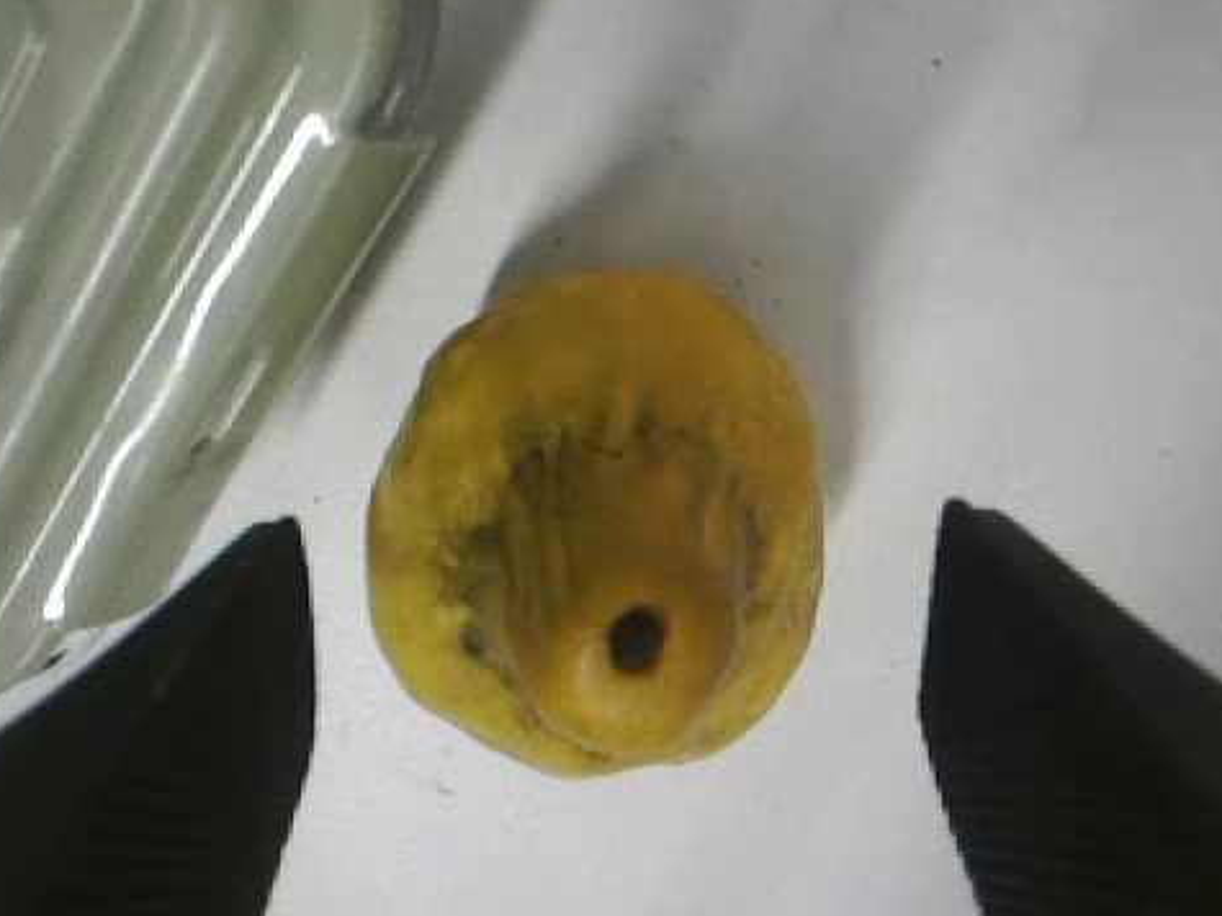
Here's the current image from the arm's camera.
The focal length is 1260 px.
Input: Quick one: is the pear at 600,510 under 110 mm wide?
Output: Yes
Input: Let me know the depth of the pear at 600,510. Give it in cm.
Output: 13.7 cm
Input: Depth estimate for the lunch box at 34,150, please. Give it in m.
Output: 0.152 m
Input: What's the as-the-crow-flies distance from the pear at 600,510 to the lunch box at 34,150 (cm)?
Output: 8.1 cm
